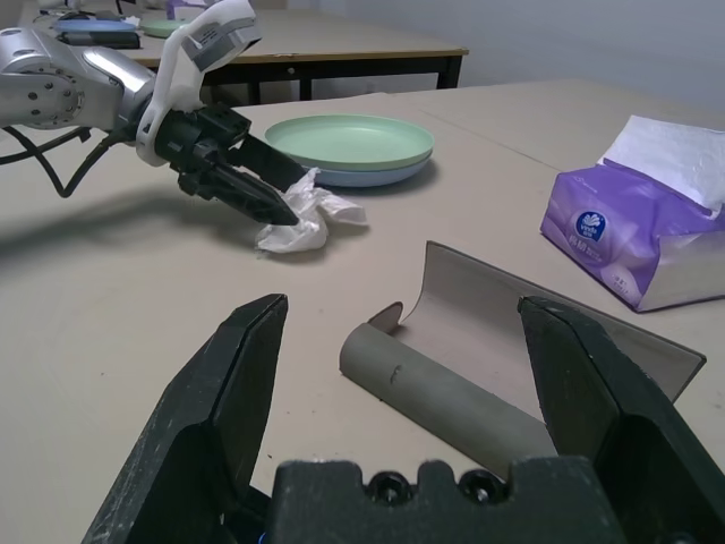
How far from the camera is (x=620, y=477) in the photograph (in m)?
0.079

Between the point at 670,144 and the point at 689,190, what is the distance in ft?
0.154

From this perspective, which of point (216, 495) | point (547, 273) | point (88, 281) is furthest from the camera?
point (547, 273)

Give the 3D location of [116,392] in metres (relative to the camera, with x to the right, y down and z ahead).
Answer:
(-0.122, 0.062, 0.225)

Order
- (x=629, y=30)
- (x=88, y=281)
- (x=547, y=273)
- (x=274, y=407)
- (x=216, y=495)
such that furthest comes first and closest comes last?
(x=629, y=30)
(x=547, y=273)
(x=88, y=281)
(x=274, y=407)
(x=216, y=495)

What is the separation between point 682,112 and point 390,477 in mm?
1107

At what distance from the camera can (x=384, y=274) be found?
1.090ft

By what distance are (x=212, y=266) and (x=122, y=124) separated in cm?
12.6

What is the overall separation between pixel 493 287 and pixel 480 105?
0.639 m

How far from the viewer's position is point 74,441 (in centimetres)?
20.0

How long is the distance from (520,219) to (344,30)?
4.799ft

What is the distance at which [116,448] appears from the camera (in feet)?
0.653

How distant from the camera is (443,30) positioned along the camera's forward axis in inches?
75.05

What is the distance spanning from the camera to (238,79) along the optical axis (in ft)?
3.703

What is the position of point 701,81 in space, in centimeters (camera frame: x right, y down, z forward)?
(93.5, -51.4, 120.3)

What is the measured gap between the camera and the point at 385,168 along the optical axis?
42.8 centimetres

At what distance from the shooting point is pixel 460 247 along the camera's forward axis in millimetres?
375

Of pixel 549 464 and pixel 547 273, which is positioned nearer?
pixel 549 464

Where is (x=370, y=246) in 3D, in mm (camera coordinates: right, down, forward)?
(11, -19, 364)

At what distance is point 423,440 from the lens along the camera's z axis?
8.52 inches

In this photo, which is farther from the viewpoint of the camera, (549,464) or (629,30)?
(629,30)

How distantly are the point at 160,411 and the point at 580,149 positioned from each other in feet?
2.236

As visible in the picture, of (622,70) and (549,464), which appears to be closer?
(549,464)
